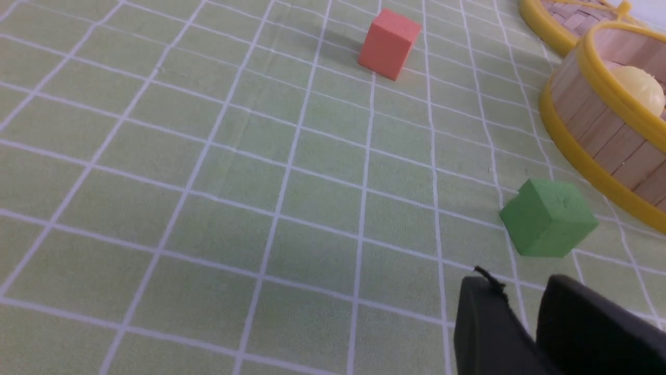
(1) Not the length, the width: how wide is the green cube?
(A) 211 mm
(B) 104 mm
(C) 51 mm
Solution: (C)
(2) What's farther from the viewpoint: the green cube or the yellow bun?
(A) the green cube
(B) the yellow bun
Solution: (B)
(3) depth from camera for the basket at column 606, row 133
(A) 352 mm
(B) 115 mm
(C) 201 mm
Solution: (A)
